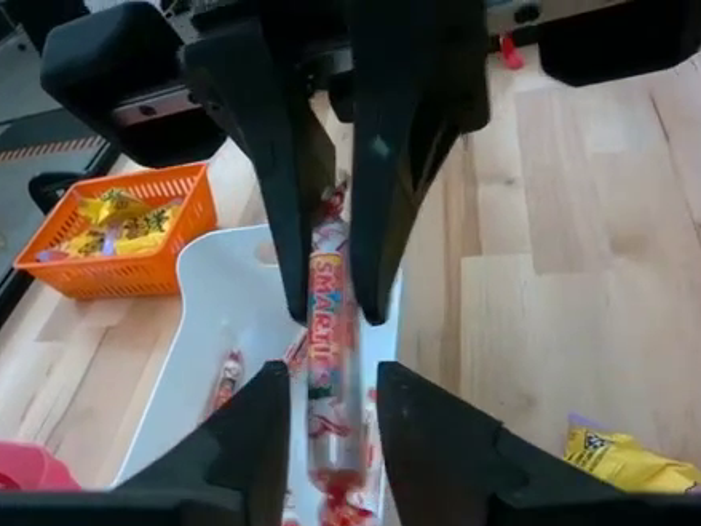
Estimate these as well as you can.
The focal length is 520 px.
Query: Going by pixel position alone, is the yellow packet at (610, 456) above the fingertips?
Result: No.
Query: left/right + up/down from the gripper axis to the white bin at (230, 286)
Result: Move the gripper 47 millimetres left and 55 millimetres down.
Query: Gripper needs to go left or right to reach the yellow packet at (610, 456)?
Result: From what I can see, right.
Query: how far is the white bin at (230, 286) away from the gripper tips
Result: That's about 230 millimetres.
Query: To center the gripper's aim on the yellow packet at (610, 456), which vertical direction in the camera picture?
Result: Down, in its own frame.
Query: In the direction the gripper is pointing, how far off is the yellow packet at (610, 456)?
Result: About 79 millimetres along the axis.
